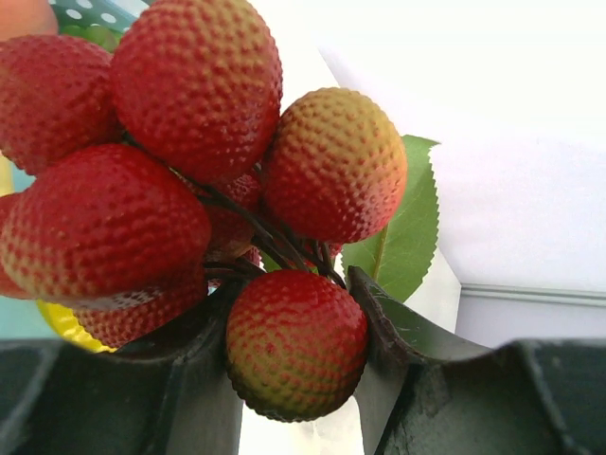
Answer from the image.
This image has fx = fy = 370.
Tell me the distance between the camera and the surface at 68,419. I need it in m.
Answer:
0.030 m.
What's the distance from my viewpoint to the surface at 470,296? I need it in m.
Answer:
1.010 m.
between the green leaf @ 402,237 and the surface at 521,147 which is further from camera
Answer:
The surface at 521,147.
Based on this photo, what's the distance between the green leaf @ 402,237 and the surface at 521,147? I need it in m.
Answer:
0.486 m.
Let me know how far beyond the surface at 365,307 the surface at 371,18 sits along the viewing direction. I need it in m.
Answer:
0.335 m.
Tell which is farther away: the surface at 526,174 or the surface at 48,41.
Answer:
The surface at 526,174.
